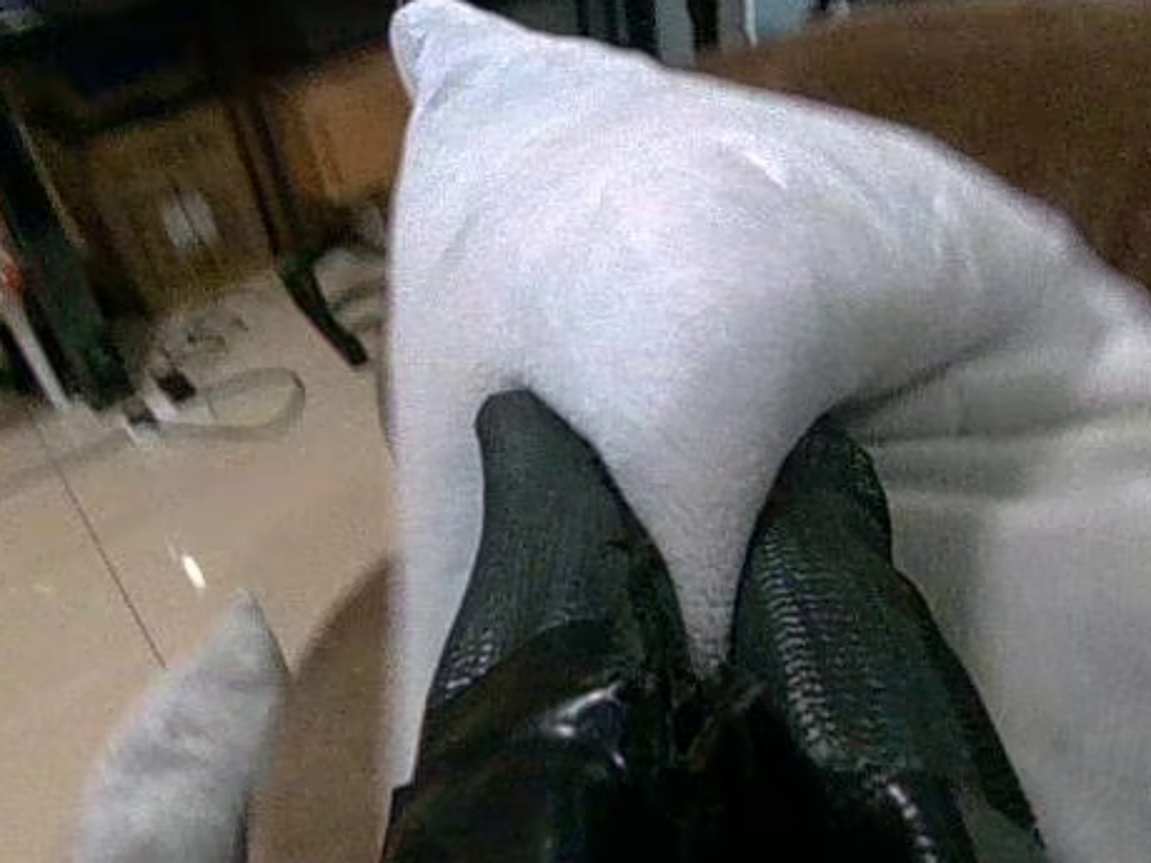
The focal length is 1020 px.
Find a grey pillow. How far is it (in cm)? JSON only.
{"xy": [161, 841], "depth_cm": 65.1}
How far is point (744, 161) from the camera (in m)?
0.088
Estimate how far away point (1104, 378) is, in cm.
12.6
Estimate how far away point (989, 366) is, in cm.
11.8
